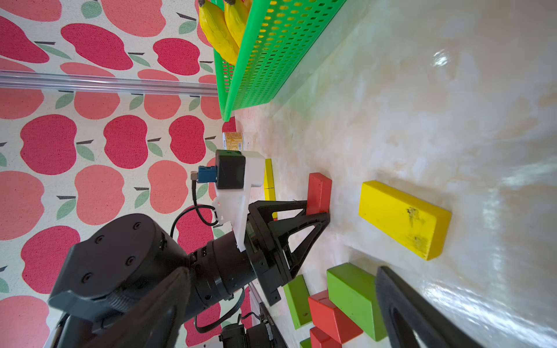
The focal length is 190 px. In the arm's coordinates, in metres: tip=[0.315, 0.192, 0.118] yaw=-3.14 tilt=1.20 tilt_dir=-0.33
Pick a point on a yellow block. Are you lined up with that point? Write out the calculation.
Yellow block: at (414, 221)
Where the gripper would land if it went straight down: (413, 240)
Error right in the image: about 0.000 m
Error up in the image: about 0.013 m
Image right, in the arm's axes = (cos(yaw), sin(yaw)) = (cos(-3.14), sin(-3.14)) = (-1.000, -0.002)
Image up, in the arm's axes = (-sin(yaw), cos(yaw)) = (0.002, -1.000)
Move = error right * image right + error up * image up = 0.000 * (-1.000, -0.002) + 0.013 * (0.002, -1.000) = (0.000, -0.013) m
New position = tip + move = (0.315, 0.192) + (0.000, -0.013) = (0.315, 0.179) m
Distance to move = sqrt(0.000^2 + (-0.013)^2) = 0.013 m
Lined up (within 0.02 m)? 0.013 < 0.02, so yes
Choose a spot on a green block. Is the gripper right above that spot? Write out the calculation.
Green block: at (351, 283)
Where the gripper would land if it went straight down: (413, 240)
Error right in the image: about -0.045 m
Error up in the image: about -0.061 m
Image right, in the arm's axes = (cos(yaw), sin(yaw)) = (cos(-3.14), sin(-3.14)) = (-1.000, -0.002)
Image up, in the arm's axes = (-sin(yaw), cos(yaw)) = (0.002, -1.000)
Move = error right * image right + error up * image up = -0.045 * (-1.000, -0.002) + (-0.061) * (0.002, -1.000) = (0.045, 0.061) m
New position = tip + move = (0.315, 0.192) + (0.045, 0.061) = (0.360, 0.253) m
Distance to move = sqrt(0.045^2 + 0.061^2) = 0.076 m
Lined up (within 0.02 m)? 0.076 >= 0.02, so no
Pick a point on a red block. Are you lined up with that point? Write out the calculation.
Red block: at (320, 184)
Where the gripper would land if it went straight down: (413, 240)
Error right in the image: about -0.113 m
Error up in the image: about 0.011 m
Image right, in the arm's axes = (cos(yaw), sin(yaw)) = (cos(-3.14), sin(-3.14)) = (-1.000, -0.002)
Image up, in the arm's axes = (-sin(yaw), cos(yaw)) = (0.002, -1.000)
Move = error right * image right + error up * image up = -0.113 * (-1.000, -0.002) + 0.011 * (0.002, -1.000) = (0.113, -0.011) m
New position = tip + move = (0.315, 0.192) + (0.113, -0.011) = (0.428, 0.181) m
Distance to move = sqrt(0.113^2 + (-0.011)^2) = 0.114 m
Lined up (within 0.02 m)? 0.114 >= 0.02, so no
